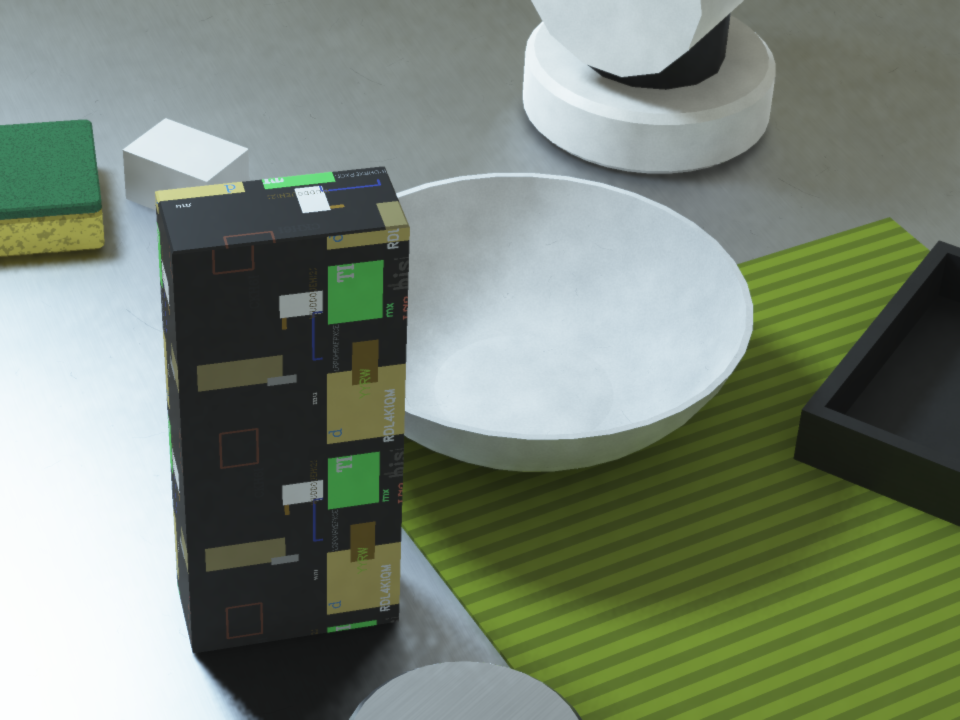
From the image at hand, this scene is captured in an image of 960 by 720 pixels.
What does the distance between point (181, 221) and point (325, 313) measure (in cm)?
5.8

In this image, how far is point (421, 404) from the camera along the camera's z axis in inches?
37.82

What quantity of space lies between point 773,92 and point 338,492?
1.526 feet

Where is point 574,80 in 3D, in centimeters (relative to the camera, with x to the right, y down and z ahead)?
(4.7, -13.9, 112.3)

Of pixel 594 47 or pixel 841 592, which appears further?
pixel 594 47

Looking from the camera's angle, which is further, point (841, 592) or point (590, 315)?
point (590, 315)

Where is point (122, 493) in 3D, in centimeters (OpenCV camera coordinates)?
(-14.6, 5.4, 91.9)

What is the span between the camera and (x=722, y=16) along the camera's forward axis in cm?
109.2

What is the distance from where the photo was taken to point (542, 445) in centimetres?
87.3

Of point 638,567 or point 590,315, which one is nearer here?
point 638,567

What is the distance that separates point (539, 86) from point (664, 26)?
8.5 cm

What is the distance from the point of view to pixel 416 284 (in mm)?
1002

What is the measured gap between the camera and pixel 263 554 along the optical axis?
827mm

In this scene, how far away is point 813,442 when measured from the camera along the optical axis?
3.084 feet

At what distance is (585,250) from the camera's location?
101.5 centimetres

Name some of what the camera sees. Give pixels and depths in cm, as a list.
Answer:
- box (285, 402): 78.6 cm
- block (179, 161): 106.3 cm

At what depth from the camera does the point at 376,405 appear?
0.797 meters

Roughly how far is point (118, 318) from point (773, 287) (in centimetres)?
30.1
